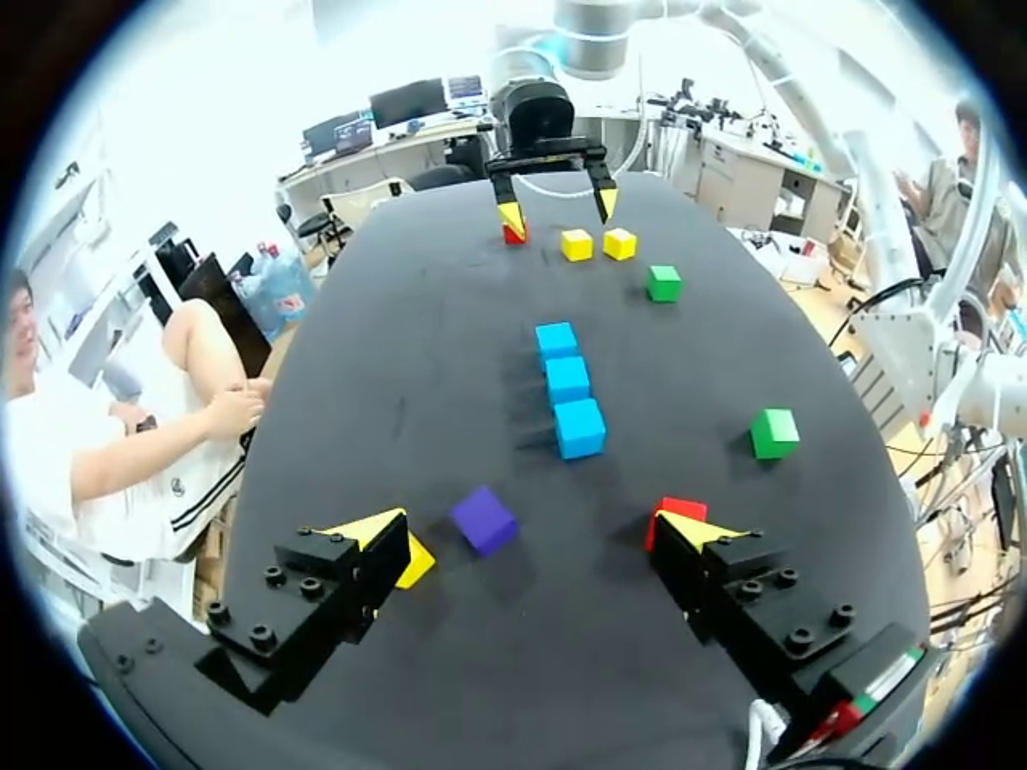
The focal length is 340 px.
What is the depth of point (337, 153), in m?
1.81
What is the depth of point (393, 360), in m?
0.32
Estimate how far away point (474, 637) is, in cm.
17.1
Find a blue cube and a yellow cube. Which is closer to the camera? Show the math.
Blue cube: at (580, 417), depth ≈ 23.3 cm
Yellow cube: at (618, 241), depth ≈ 38.7 cm
Compare the depths: 23.3 < 38.7
Closer: blue cube
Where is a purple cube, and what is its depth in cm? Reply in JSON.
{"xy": [483, 520], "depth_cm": 19.3}
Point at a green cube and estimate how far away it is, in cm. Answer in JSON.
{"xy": [775, 433], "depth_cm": 21.0}
